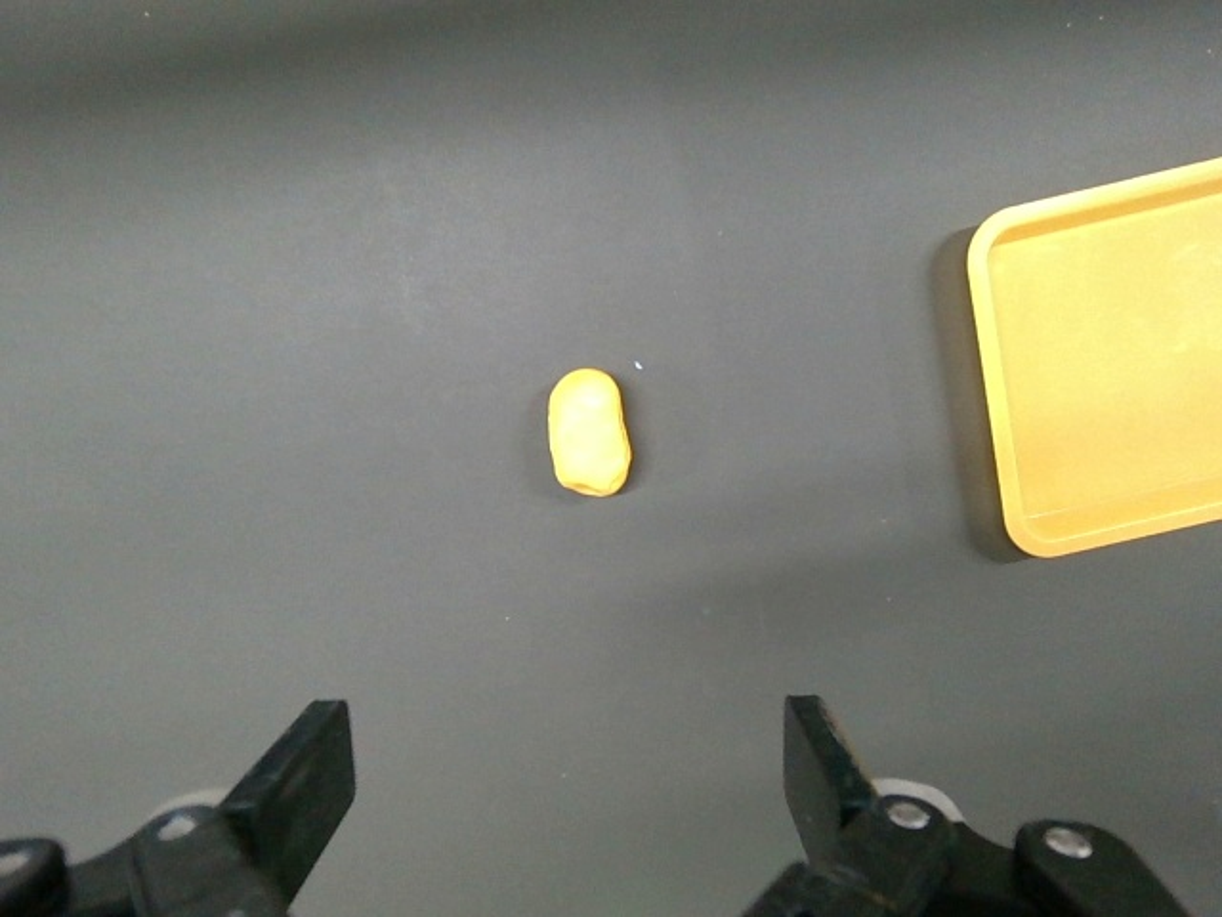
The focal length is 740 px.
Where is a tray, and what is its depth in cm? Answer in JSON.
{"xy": [1096, 285], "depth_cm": 55.2}
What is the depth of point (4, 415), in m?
0.556
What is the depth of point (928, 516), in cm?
58.0
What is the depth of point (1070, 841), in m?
0.096
